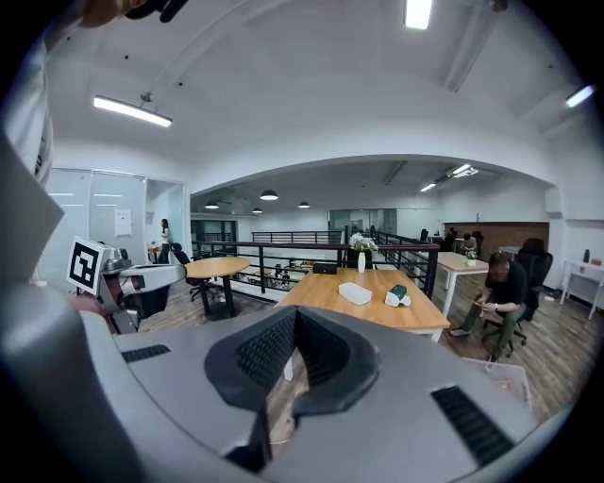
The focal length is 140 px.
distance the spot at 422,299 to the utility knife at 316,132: no utility knife in this image
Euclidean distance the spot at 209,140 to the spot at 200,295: 3.49 metres
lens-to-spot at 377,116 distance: 1.47 metres
